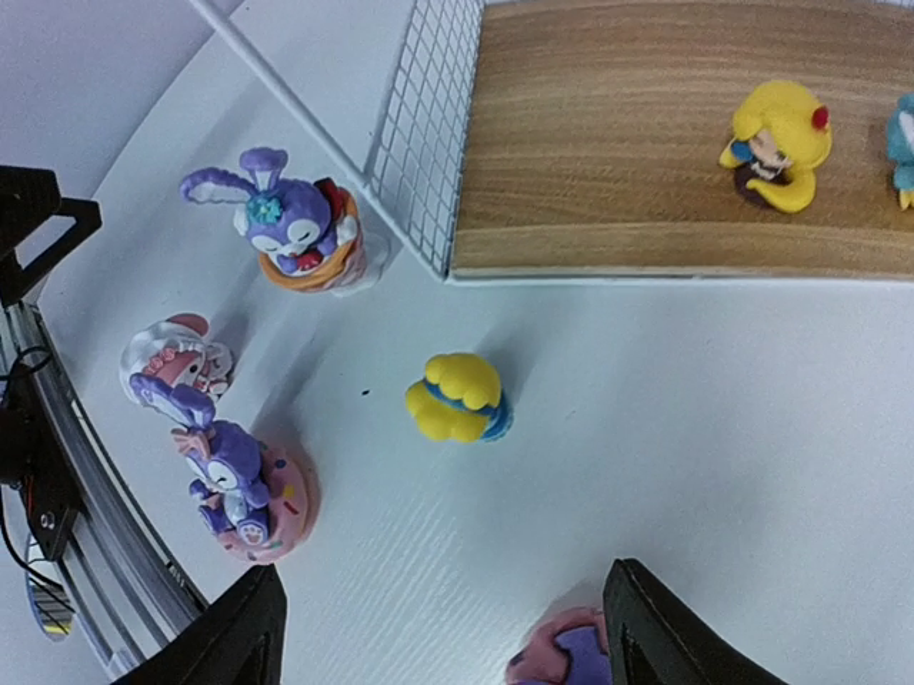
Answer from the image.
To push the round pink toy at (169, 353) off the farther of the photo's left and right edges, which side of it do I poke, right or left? left
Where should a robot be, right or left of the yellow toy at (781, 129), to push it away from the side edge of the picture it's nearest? right
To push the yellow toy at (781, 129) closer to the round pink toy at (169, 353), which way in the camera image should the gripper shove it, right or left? left
